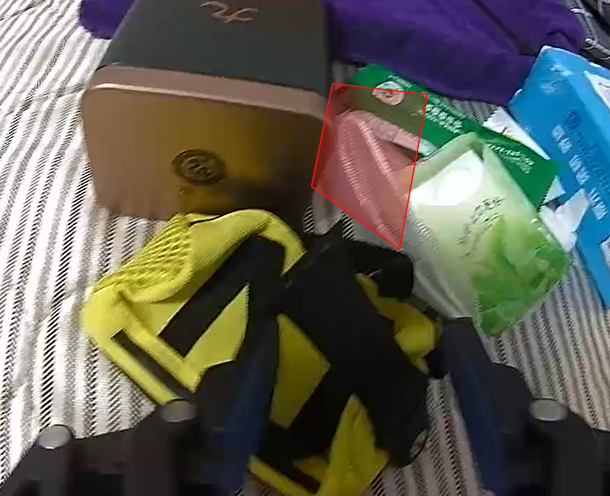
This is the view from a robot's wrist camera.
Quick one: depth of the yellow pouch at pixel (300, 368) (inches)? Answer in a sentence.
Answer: The estimated depth of the yellow pouch at pixel (300, 368) from the camera is 4.3 inches.
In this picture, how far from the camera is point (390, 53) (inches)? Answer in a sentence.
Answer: The distance between the camera and point (390, 53) comes out to 9.0 inches.
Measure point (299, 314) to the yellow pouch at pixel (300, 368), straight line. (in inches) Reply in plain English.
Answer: Straight-line distance, point (299, 314) to the yellow pouch at pixel (300, 368): 0.6 inches.
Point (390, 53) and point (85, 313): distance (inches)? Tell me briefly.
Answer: The estimated distance from point (85, 313) to point (390, 53) is 8.1 inches.
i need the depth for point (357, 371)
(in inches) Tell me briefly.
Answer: The scene depth at point (357, 371) is 4.4 inches.
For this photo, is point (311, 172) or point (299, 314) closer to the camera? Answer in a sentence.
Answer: Of point (311, 172) and point (299, 314), nearest the camera position is point (299, 314).
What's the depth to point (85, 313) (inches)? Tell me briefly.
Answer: The distance from the camera to point (85, 313) is 4.9 inches.
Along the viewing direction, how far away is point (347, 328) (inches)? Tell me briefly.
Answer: The camera sees point (347, 328) at a depth of 4.3 inches.
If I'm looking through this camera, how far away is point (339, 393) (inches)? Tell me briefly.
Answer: Point (339, 393) sits 4.4 inches from the camera.
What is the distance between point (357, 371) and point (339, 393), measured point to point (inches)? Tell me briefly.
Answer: The Euclidean distance from point (357, 371) to point (339, 393) measures 0.3 inches.
